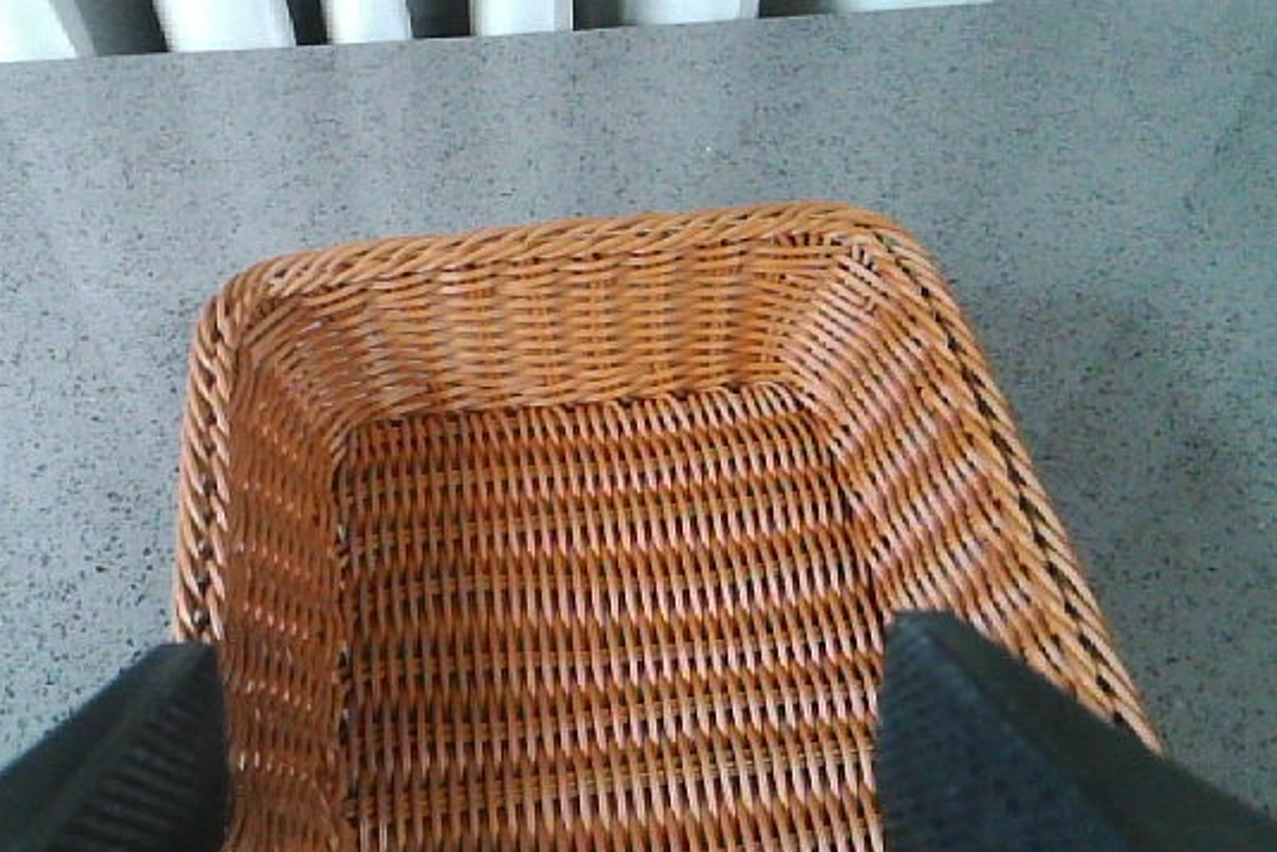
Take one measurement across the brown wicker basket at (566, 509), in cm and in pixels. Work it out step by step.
Physical size ≈ 24.5 cm
Edge pixels: (178, 616), (1100, 613)
Size in the image = √((1100 - 178)² + (616 - 613)²) = 922 px
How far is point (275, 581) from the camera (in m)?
0.348
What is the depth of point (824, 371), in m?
0.416
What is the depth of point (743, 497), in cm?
39.9
